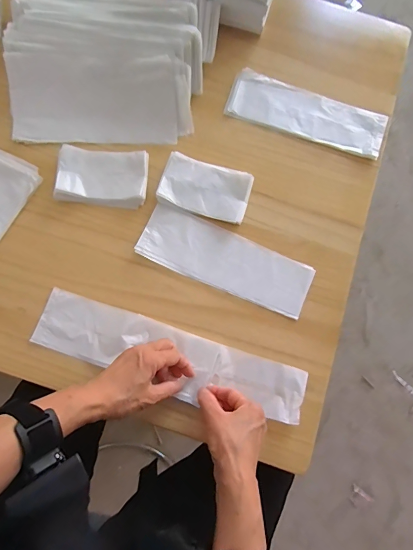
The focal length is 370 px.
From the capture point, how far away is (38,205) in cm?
53.1

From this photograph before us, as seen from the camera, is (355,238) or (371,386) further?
(371,386)

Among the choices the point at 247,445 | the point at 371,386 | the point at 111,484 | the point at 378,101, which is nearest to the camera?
the point at 247,445

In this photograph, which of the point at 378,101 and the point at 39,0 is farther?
the point at 378,101

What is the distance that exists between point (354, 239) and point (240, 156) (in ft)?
0.71

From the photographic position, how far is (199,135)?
57.2cm

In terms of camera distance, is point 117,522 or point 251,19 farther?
point 251,19

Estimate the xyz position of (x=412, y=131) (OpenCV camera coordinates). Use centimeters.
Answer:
(64.4, -45.1, 114.6)

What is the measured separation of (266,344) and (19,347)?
32.8 cm

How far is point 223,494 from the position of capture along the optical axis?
13.76 inches

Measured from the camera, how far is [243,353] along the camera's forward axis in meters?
0.49

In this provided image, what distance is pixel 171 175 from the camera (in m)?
0.54

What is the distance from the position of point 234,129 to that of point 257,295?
10.63 inches

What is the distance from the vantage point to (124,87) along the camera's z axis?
0.55 m

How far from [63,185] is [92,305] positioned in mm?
176

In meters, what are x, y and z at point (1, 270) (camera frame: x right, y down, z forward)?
(-0.284, -0.006, 0.507)

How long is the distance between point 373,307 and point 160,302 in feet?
2.37

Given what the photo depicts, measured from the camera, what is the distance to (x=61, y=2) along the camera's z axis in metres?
0.53

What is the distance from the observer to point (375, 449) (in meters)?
0.91

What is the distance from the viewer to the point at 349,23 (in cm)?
64.1

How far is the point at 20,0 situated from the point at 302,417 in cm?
70.5

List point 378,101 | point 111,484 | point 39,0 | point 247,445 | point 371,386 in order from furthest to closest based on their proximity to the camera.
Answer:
1. point 371,386
2. point 111,484
3. point 378,101
4. point 39,0
5. point 247,445

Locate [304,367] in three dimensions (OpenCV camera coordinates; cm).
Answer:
(13.1, 12.4, 48.9)
